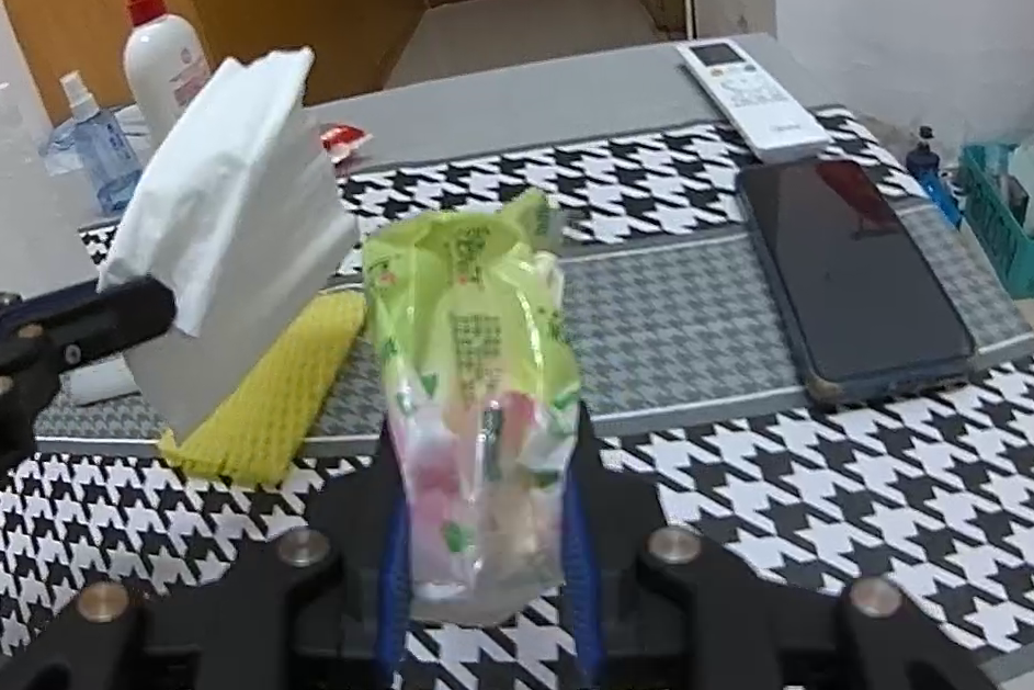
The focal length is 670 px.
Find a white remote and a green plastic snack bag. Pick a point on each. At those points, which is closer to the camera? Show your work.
White remote: at (780, 129), depth ≈ 36.9 cm
Green plastic snack bag: at (481, 377), depth ≈ 10.9 cm
Compare the depths: 10.9 < 36.9
Closer: green plastic snack bag
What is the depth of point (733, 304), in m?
0.288
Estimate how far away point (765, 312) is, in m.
0.279
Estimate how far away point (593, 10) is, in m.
3.222
